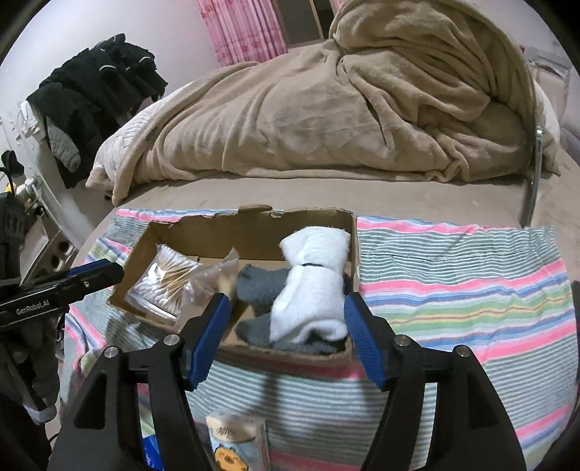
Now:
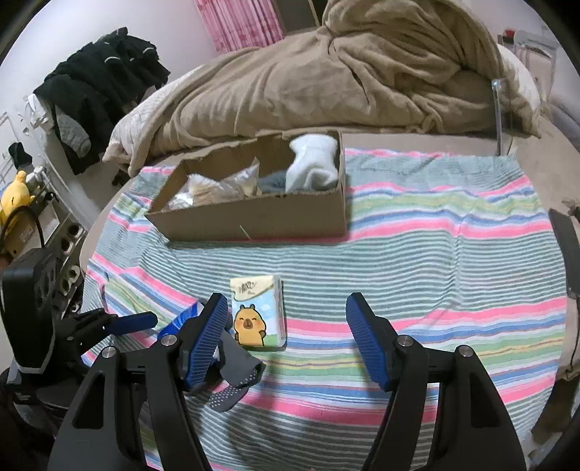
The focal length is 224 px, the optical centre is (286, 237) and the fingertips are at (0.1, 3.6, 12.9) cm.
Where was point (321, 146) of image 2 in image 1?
[326, 259]
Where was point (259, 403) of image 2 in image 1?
out of view
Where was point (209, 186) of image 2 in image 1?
[181, 266]
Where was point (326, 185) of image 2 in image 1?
[328, 339]
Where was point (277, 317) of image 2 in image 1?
[260, 461]
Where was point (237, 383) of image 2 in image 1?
out of view
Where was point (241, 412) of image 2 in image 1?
out of view
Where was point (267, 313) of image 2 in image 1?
[249, 459]
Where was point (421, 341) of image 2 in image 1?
out of view
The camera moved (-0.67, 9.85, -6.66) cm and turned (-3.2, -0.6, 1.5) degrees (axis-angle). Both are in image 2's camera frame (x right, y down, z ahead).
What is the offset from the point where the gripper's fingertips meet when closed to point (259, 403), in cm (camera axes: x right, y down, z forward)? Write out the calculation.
Match in image 1: out of view, so can't triangulate
Depth by eye ≈ 13.2 cm
Right of the camera ≈ -2.0 cm
Down from the camera ≈ 12.4 cm
From the fingertips = (right, down, depth) − fingertips = (-2.0, 12.4, 13.2) − (0.1, 3.6, 12.9) = (-2.1, 8.8, 0.3) cm
If I closed now, would that point be between the fingertips? no
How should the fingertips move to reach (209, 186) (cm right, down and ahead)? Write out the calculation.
Match in image 1: (181, 266)
Lens distortion: too large to triangulate
Depth by eye ≈ 30.6 cm
Right of the camera ≈ -11.2 cm
Down from the camera ≈ -7.5 cm
From the fingertips = (right, down, depth) − fingertips = (-11.2, -7.5, 30.6) − (0.1, 3.6, 12.9) = (-11.3, -11.1, 17.7) cm
If I closed now, would that point be between the fingertips? no
